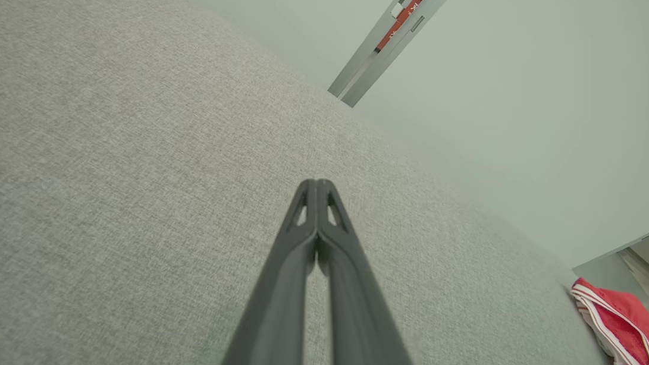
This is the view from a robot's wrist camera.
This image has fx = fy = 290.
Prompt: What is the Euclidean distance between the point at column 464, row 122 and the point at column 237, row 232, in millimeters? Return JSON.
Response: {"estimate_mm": 704}

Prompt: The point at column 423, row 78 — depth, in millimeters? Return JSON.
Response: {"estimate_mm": 676}

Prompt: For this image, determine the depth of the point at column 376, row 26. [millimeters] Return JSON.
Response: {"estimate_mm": 614}

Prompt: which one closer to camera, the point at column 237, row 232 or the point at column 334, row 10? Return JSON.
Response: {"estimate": "point at column 237, row 232"}

